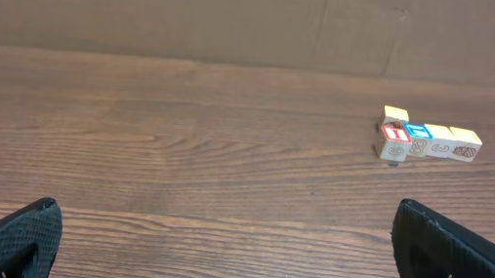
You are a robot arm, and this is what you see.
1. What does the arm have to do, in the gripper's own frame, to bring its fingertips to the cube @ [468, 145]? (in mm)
307 millimetres to the right; 148 millimetres down; 260 millimetres forward.
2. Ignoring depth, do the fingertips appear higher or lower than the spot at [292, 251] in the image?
Higher.
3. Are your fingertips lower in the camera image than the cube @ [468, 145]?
Yes.
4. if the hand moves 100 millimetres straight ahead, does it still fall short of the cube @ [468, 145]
Yes.
